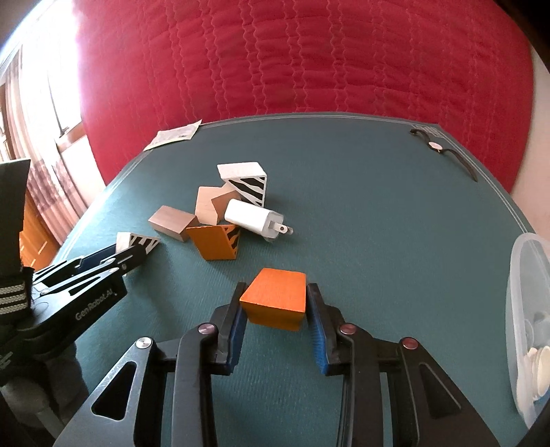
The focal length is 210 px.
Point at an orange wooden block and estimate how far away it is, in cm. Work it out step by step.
Position in the image: (274, 301)
Edge pixels: (242, 294), (305, 302)
Span in pixels = √((305 - 242)² + (302 - 294)²) = 64 px
Physical span ≈ 3.2 cm
Depth = focal length × physical span / span in pixels = 210 × 3.2 / 64 = 10.5 cm
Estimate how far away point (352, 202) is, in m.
0.212
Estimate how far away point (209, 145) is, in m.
0.366
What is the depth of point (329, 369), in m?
0.064
